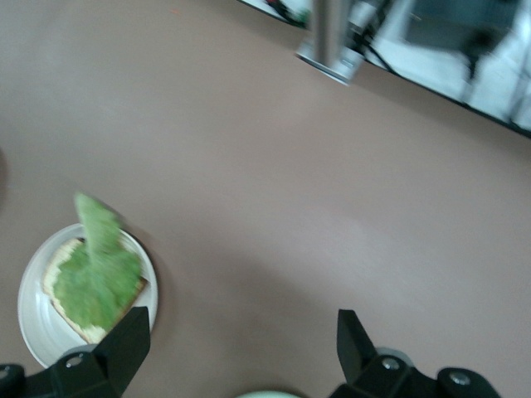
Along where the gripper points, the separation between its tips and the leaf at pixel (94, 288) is 9.7in.
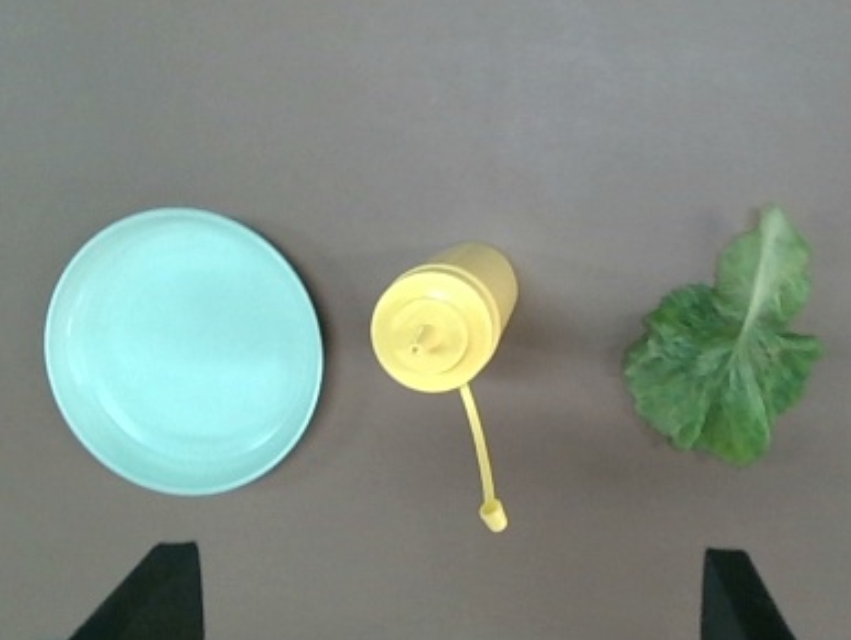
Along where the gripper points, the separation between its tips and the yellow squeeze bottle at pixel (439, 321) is 10.1in.
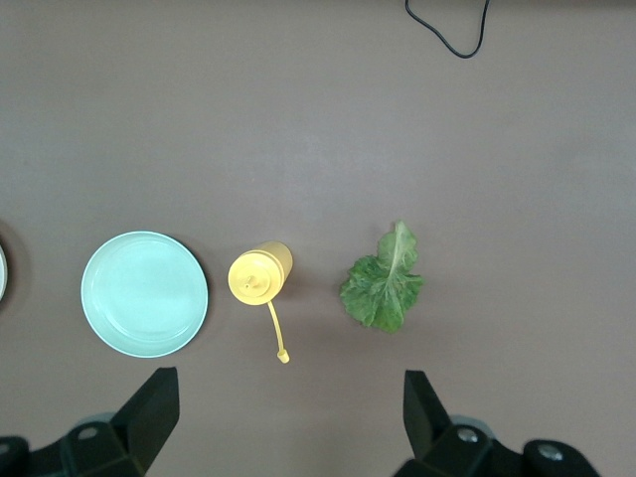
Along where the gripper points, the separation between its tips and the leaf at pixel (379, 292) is 16.5in.
